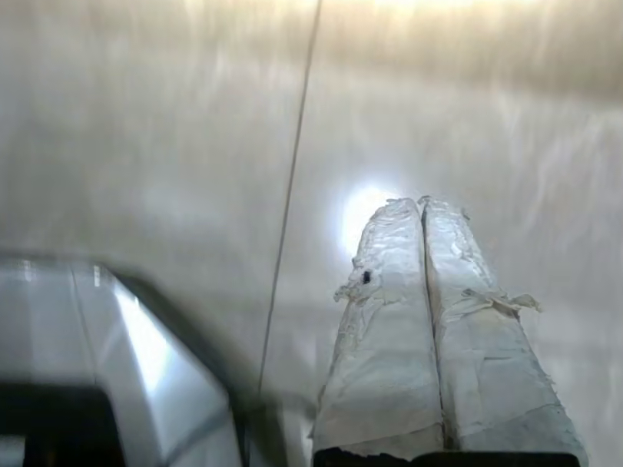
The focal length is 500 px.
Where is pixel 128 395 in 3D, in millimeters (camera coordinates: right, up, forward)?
(-141, -127, 402)

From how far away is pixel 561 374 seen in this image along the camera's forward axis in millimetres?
548

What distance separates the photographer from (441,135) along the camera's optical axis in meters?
0.59

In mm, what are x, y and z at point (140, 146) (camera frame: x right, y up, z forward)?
(-199, 102, 610)

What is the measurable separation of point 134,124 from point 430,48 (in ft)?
1.21

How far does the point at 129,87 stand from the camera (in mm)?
619

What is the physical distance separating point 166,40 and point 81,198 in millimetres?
213

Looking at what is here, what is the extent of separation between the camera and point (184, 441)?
1.296ft

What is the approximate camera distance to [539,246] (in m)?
0.56

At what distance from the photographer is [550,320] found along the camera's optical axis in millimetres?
553

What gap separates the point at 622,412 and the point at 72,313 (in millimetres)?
585

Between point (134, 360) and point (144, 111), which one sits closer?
point (134, 360)

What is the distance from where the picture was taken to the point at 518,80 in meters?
0.59

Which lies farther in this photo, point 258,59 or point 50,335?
point 258,59

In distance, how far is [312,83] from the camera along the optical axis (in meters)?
0.61

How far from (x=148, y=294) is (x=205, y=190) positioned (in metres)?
0.20

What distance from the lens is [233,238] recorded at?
597 mm

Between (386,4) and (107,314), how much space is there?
18.84 inches

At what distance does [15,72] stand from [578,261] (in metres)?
0.71

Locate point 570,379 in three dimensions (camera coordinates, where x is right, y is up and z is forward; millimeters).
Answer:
(306, -173, 545)
